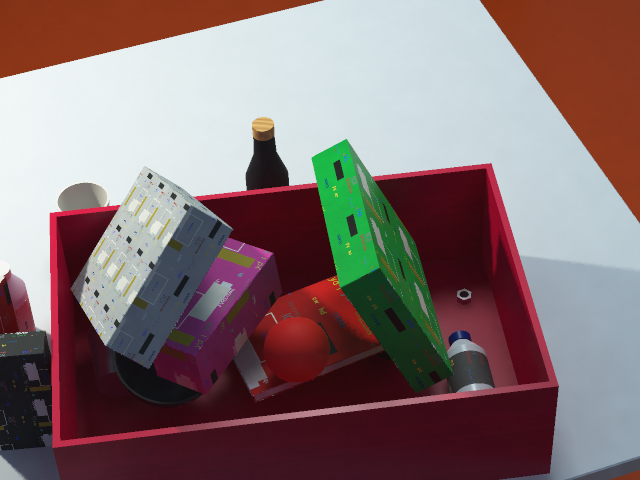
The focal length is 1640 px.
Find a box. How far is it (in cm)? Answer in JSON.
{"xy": [220, 316], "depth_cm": 202.7}
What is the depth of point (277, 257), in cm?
228.7
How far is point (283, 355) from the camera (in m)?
2.035
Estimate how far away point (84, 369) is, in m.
2.209
